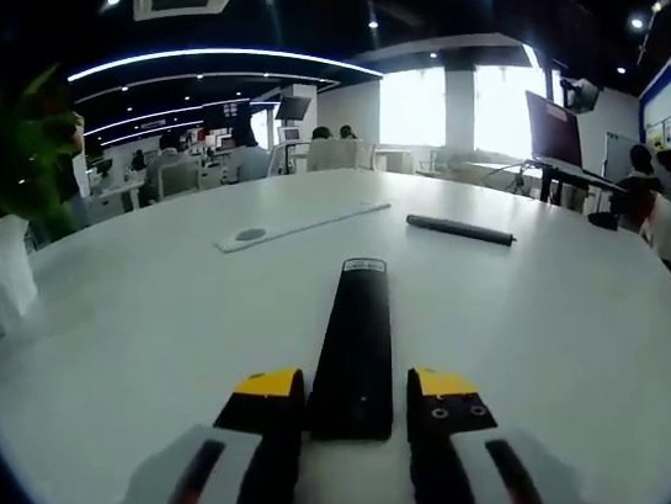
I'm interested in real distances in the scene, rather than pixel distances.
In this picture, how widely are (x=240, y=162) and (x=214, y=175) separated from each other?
0.63 m

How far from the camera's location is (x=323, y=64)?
4.46 metres

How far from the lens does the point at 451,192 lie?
1.907ft

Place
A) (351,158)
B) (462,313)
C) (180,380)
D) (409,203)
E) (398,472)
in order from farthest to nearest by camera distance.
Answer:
(351,158) > (409,203) > (462,313) > (180,380) > (398,472)

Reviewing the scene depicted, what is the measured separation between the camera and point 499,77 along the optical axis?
3001mm

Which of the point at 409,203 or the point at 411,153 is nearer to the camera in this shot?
the point at 409,203

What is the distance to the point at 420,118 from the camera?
4.37m

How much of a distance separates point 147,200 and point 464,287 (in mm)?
2915

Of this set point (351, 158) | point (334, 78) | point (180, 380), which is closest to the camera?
point (180, 380)

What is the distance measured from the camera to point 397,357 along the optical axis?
0.13 m

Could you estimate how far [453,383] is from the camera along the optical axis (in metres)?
0.08

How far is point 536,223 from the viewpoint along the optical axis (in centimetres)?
35.7

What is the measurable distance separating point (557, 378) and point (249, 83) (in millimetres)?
6788

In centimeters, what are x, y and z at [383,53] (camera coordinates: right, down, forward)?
(83.1, -370.6, 373.5)

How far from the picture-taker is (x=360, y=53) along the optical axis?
12.588ft

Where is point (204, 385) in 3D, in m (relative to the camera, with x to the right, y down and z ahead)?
(-0.073, 0.072, 0.115)

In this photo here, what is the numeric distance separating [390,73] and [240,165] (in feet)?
13.89

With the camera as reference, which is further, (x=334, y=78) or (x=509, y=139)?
(x=334, y=78)

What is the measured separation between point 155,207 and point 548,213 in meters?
1.02

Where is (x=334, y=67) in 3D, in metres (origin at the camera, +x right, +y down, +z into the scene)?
(-0.085, -4.004, 4.591)

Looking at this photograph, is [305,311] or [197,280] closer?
[305,311]

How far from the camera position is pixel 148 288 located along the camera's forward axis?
0.21m

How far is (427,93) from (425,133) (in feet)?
2.82
